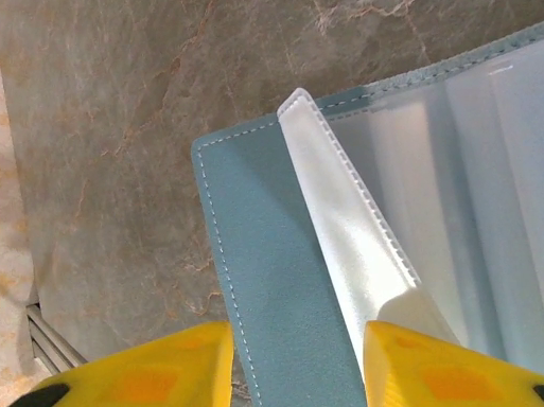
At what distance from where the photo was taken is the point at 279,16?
0.422 feet

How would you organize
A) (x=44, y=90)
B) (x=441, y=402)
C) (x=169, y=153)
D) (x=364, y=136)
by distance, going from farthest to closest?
(x=44, y=90) → (x=169, y=153) → (x=364, y=136) → (x=441, y=402)

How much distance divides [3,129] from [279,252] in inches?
22.20

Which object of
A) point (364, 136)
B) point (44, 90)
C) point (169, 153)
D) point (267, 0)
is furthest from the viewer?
point (44, 90)

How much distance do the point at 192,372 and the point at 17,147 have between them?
488 millimetres

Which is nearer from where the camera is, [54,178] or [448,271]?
[448,271]

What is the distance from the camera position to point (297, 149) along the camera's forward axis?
105mm

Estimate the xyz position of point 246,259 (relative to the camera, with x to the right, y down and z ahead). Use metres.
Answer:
(-0.007, 0.016, 0.125)

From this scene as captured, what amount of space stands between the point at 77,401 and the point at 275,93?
102mm

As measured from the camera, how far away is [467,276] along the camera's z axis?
96 millimetres

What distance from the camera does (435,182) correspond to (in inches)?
3.86

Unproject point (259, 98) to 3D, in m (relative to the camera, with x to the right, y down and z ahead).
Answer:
(-0.004, -0.037, 0.143)

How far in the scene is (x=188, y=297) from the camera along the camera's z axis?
0.21m

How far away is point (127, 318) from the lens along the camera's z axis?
0.28 m

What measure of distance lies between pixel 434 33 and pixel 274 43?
2.22 inches

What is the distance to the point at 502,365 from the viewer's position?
2.73 inches

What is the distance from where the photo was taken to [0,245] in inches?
21.92

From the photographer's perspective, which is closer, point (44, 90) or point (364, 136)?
point (364, 136)

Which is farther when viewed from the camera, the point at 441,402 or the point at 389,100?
the point at 389,100

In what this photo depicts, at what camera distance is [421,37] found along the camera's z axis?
94 mm

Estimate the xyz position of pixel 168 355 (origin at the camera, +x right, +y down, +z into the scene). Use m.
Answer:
(-0.018, 0.027, 0.076)

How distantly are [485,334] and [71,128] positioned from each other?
0.998 ft

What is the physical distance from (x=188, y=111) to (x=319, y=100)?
0.282 ft
